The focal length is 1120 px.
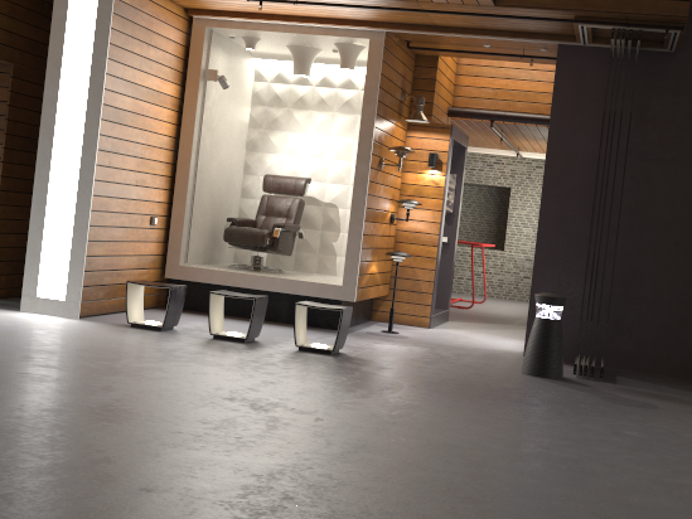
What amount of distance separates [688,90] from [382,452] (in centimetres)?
626

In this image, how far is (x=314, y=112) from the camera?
1282 cm

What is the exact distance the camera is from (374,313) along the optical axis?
41.8 feet

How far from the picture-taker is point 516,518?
454 centimetres

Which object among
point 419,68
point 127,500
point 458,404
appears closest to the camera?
point 127,500

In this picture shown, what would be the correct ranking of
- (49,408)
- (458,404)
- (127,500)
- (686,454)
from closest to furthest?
(127,500) < (49,408) < (686,454) < (458,404)

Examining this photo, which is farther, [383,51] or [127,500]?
[383,51]

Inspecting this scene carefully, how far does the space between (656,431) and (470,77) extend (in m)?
7.54

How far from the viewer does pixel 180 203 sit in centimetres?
1142

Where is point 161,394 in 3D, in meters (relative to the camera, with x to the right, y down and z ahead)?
(-1.06, 0.78, 6.49)

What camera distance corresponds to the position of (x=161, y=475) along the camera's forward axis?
4610 millimetres

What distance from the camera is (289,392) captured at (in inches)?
279

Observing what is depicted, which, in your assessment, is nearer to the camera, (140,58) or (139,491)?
(139,491)

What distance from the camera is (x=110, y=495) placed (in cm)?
422

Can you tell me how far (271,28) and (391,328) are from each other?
3.31 metres

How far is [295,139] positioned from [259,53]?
1067 millimetres

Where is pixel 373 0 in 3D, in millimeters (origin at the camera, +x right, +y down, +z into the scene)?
(244, -2277, 9751)

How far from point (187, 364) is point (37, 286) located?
269 centimetres

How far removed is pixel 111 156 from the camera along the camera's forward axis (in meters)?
10.0

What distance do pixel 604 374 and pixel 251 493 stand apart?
20.0 feet

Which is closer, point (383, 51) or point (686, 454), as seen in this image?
point (686, 454)

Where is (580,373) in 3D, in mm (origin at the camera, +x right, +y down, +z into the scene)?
(1992, 968, 9487)

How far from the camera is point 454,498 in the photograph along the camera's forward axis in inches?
188
